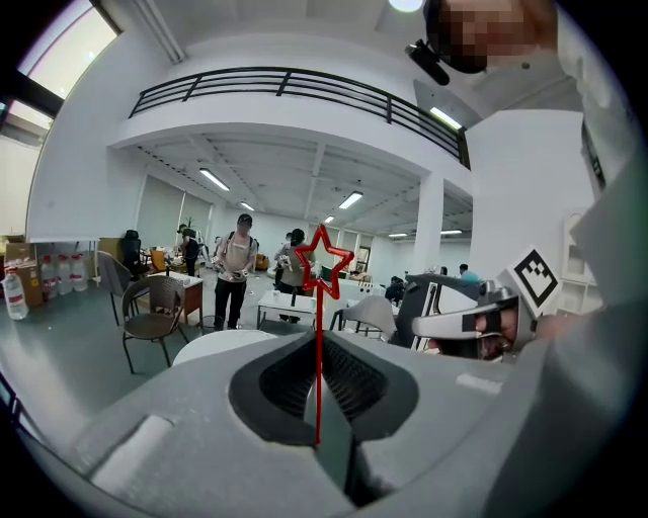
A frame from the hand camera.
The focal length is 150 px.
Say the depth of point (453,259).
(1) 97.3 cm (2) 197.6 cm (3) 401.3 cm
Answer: 3
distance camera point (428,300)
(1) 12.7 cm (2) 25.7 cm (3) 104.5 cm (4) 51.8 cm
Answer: 3
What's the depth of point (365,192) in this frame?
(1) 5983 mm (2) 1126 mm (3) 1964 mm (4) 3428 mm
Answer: 4
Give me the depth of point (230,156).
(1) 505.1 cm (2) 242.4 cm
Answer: 2
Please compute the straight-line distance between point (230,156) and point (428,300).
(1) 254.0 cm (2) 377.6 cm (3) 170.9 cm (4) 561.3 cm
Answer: 2
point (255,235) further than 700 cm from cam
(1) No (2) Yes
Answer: 1
